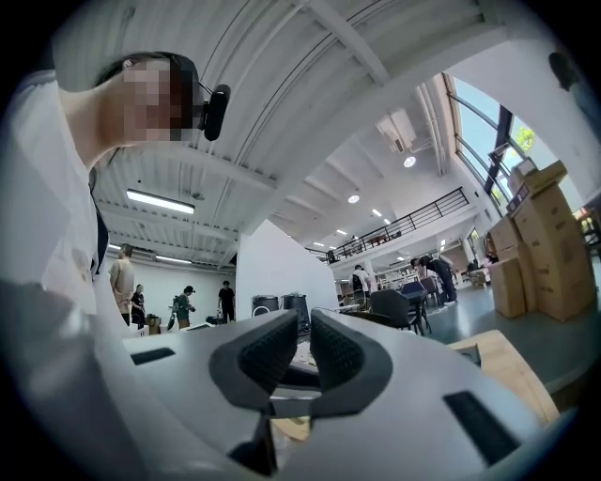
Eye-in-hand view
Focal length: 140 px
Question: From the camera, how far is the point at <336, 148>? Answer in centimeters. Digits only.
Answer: 151.3

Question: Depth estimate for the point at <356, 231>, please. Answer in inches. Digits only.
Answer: 329.4

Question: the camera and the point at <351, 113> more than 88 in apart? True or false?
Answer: False

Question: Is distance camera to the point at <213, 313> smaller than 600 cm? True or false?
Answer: True

